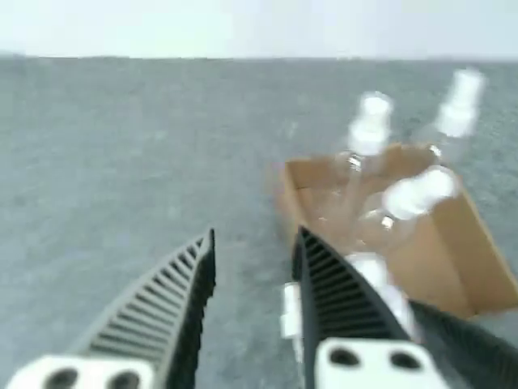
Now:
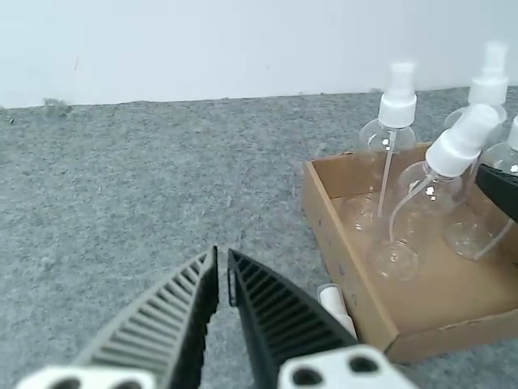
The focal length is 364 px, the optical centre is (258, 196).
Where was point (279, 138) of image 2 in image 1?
[258, 117]
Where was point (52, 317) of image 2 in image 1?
[40, 303]
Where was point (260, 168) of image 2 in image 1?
[236, 153]
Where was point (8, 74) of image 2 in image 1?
out of view
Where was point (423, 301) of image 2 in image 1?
hidden
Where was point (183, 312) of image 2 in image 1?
on the gripper
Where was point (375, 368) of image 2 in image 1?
on the gripper
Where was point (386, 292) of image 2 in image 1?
hidden
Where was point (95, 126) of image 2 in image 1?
[67, 89]
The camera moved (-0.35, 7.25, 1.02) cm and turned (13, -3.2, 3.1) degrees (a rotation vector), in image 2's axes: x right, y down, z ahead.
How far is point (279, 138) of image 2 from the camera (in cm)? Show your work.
Match in image 1: (258, 117)
Lens distortion: small
With the camera's turn undone = (258, 117) rotated by (-13, 3.2, -3.1) degrees = (276, 200)
Shift in y = 200 − 138 = 62 px
Pixels from centre = 200 − 196 = 4 px
Depth = (focal length × move down − pixels from centre × move ahead) / shift = (364 × 7.25 − 4 × 1.02) / 62 = (2639 − 4.08) / 62 = 2634.92 / 62 = 42.5 cm
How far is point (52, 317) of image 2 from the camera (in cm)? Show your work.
Match in image 1: (40, 303)
Lens distortion: small
With the camera's turn undone = (40, 303) rotated by (-13, 3.2, -3.1) degrees = (55, 408)
Shift in y = 408 − 317 = 91 px
Pixels from centre = 408 − 196 = 212 px
Depth = (focal length × move down − pixels from centre × move ahead) / shift = (364 × 7.25 − 212 × 1.02) / 91 = (2639 − 216.24) / 91 = 2422.76 / 91 = 26.6 cm
